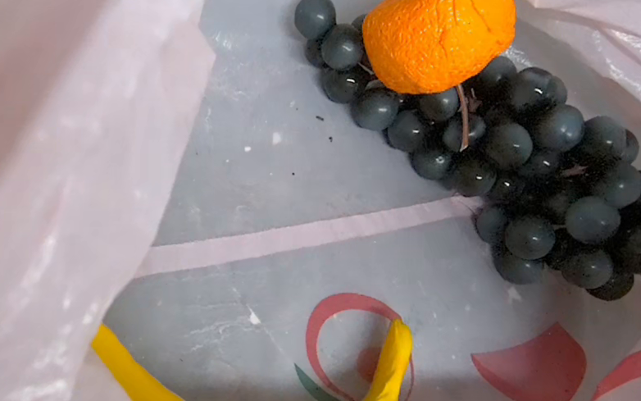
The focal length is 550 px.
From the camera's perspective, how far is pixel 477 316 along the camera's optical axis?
10.37 inches

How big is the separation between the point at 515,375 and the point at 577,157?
8.9cm

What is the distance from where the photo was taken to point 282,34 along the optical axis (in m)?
0.272

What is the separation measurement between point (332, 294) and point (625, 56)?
145 millimetres

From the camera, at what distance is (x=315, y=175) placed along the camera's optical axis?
0.248m

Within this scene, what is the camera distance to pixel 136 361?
0.172 meters

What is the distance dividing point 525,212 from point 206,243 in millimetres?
144

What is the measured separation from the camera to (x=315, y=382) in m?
0.207

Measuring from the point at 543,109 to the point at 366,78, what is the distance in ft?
0.234

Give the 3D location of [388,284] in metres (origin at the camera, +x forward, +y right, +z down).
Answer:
(0.245, 0.026, 0.033)

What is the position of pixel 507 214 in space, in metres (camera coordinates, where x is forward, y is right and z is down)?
(0.275, 0.079, 0.007)

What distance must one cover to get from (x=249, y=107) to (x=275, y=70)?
2.7 cm

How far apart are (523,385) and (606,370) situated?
3.5cm

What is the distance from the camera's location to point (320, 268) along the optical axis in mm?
229

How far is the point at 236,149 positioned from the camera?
9.09 inches

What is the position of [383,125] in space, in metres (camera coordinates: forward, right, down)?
(0.265, 0.025, -0.031)

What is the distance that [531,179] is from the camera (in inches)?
10.47

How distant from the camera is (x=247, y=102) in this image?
0.245 metres

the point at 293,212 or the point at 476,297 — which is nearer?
the point at 293,212
